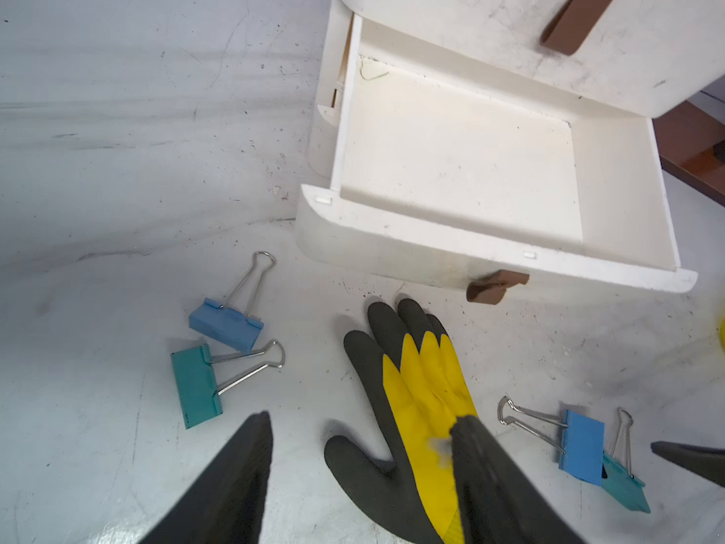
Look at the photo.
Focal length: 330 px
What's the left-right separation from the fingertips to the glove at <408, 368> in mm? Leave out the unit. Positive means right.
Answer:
34
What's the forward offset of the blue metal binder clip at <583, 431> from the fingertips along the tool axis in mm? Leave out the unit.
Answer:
138
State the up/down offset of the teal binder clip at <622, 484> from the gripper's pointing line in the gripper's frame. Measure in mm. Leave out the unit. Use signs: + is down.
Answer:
230
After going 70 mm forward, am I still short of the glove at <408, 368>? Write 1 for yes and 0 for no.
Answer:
1
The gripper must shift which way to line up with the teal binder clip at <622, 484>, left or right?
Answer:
right
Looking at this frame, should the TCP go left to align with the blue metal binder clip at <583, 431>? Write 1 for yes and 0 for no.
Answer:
0
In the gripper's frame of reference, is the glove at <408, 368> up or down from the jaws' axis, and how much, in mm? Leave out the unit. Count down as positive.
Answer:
119
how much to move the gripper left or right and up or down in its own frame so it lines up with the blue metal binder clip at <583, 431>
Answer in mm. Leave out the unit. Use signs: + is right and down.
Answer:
203, 195
